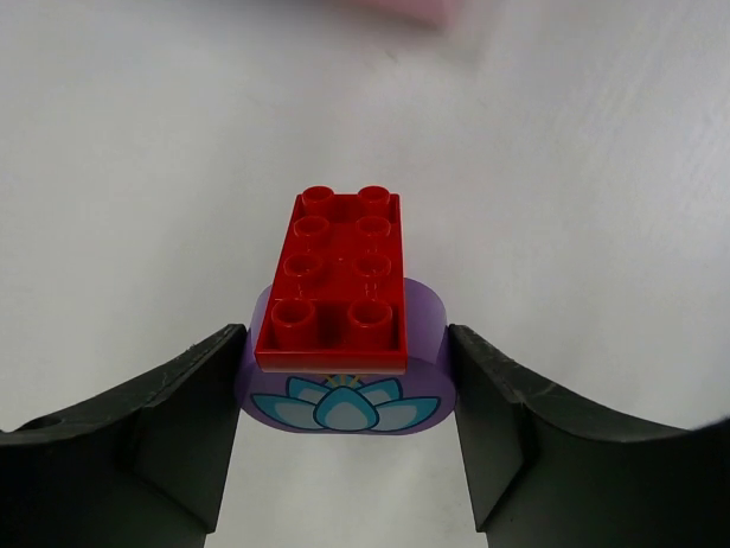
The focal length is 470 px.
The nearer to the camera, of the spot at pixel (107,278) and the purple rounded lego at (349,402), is the purple rounded lego at (349,402).
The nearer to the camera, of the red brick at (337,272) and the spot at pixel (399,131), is the red brick at (337,272).
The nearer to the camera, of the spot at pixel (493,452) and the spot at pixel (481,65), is the spot at pixel (493,452).
